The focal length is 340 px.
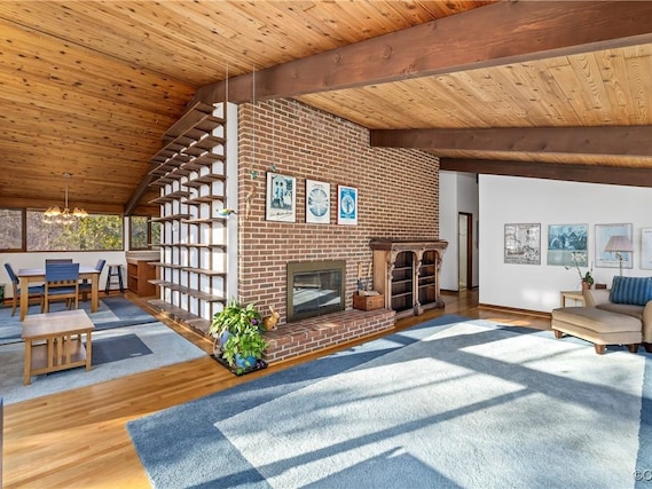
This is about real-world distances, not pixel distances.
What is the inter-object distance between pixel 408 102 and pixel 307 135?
1430mm

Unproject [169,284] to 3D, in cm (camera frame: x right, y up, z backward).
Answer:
(-251, -64, -556)

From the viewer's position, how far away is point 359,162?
5.42 meters

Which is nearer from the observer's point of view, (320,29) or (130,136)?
(320,29)

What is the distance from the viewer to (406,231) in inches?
253

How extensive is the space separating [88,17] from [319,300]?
3.85 m

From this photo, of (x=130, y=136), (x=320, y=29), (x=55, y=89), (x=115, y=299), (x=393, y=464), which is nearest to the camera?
(x=393, y=464)

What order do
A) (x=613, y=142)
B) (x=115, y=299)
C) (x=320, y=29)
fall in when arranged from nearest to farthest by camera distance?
(x=320, y=29)
(x=613, y=142)
(x=115, y=299)

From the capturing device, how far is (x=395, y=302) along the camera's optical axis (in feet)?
19.9

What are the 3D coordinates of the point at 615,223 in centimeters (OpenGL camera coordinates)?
(463, 33, -528)

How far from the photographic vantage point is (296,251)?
15.0 ft

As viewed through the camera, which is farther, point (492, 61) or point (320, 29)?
point (320, 29)

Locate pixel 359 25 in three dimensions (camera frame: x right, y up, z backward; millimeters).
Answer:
(260, 1693, -2628)

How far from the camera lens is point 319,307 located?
485 centimetres

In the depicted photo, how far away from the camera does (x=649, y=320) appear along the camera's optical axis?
3906 mm

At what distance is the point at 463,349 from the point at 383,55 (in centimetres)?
333

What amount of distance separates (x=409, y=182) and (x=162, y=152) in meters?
4.36

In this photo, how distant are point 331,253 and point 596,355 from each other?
347 cm

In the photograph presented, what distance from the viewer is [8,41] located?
3826 mm

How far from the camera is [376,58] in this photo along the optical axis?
9.03 feet

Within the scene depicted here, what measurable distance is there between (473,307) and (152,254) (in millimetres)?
7468

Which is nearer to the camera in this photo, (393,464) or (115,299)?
(393,464)

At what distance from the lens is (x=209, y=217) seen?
15.5 feet
